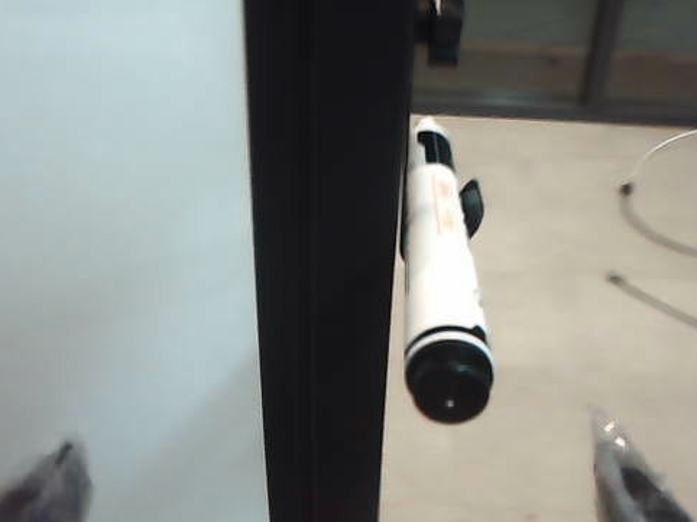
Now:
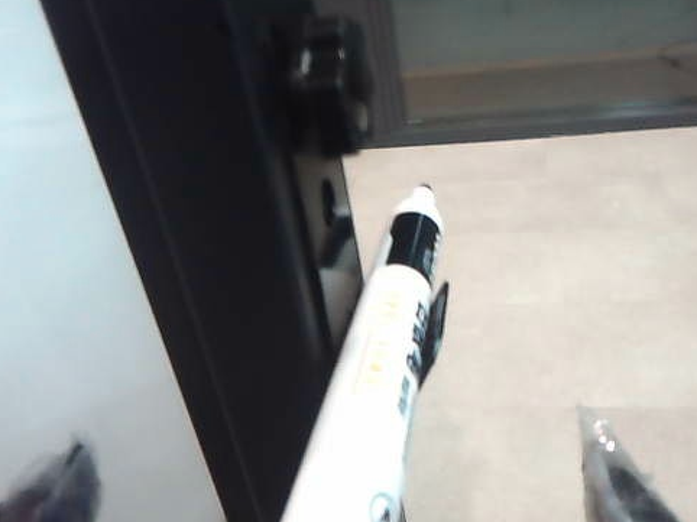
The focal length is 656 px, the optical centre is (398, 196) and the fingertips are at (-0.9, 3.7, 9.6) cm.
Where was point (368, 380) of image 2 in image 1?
[446, 228]
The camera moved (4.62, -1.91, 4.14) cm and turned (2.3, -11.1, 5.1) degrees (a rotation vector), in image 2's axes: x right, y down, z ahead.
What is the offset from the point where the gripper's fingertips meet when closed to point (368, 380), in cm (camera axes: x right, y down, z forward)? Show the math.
In image 1: (446, 228)
Lens distortion: small
Without the rotation = (446, 228) rotated by (-2.3, 11.1, -5.1) degrees = (581, 246)
Parallax in x = 581 − 368 = 213 px
Pixels from centre = 581 − 398 = 183 px
Depth = (focal length × move right − pixels from centre × move ahead) ÷ parallax = (656 × 4.62 − 183 × 4.14) ÷ 213 = (3030.72 − 757.62) ÷ 213 = 2273.1 ÷ 213 = 10.7 cm
Right of the camera = (x − centre x) × depth ÷ focal length = (368 − 398) × 10.7 ÷ 656 = -0.5 cm
Down from the camera = (y − centre y) × depth ÷ focal length = (380 − 196) × 10.7 ÷ 656 = 3.0 cm
From the fingertips = (right, down, depth) − fingertips = (-0.5, 3.0, 10.7) − (-0.9, 3.7, 9.6) = (0.4, -0.7, 1.1) cm
Is that point where the fingertips would close? maybe
